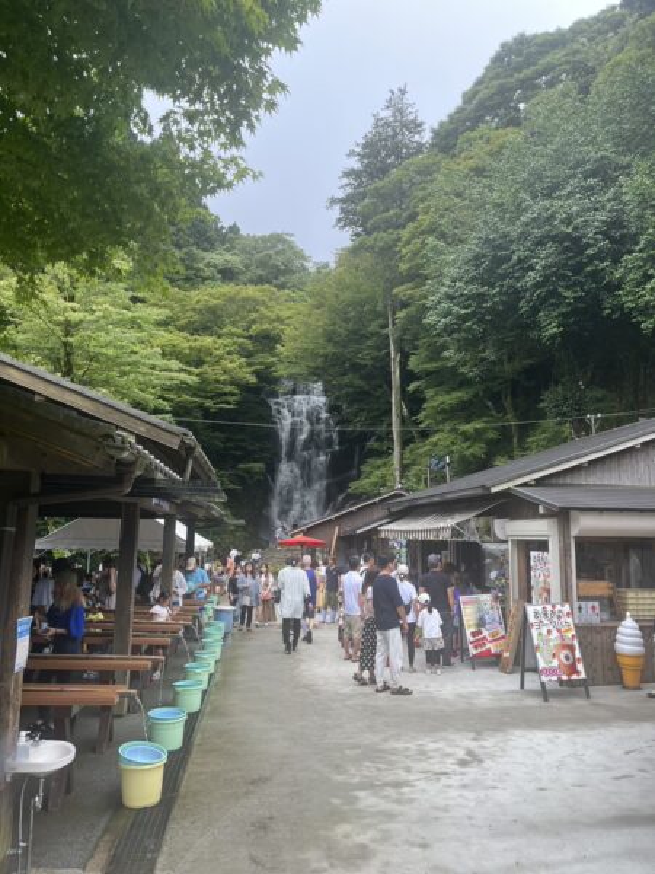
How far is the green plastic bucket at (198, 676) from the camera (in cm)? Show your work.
Edges: (203, 663), (203, 690)
Actual span ≈ 32.8 cm
Span in the image = 690 - 663 = 27 px
Focal length ≈ 660 px
Depth = focal length · actual span / span in the image = 660 · 32.8 / 27 = 801.8 cm
